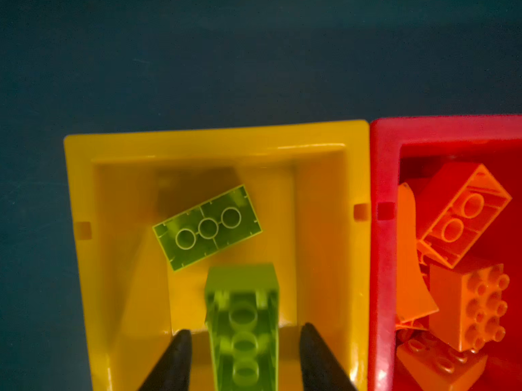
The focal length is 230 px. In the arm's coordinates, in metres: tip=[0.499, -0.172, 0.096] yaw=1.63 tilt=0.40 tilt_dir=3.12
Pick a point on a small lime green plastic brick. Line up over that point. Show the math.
Small lime green plastic brick: at (222, 222)
Spot straight below the gripper: (236, 266)
Gap right in the image ≈ -0.010 m
Gap up in the image ≈ 0.037 m
Image right, in the arm's axes = (cos(yaw), sin(yaw)) = (cos(1.63), sin(1.63)) = (-0.059, 0.998)
Image up, in the arm's axes = (-sin(yaw), cos(yaw)) = (-0.998, -0.059)
Move = gap right × image right + gap up × image up = -0.010 × (-0.059, 0.998) + 0.037 × (-0.998, -0.059) = (-0.036, -0.012) m
Target = tip + move = (0.499, -0.172) + (-0.036, -0.012) = (0.463, -0.184) m
Distance to move = √((-0.036)² + (-0.012)²) = 0.038 m
Lined up already (within 0.02 m)? 0.038 ≥ 0.02, so no
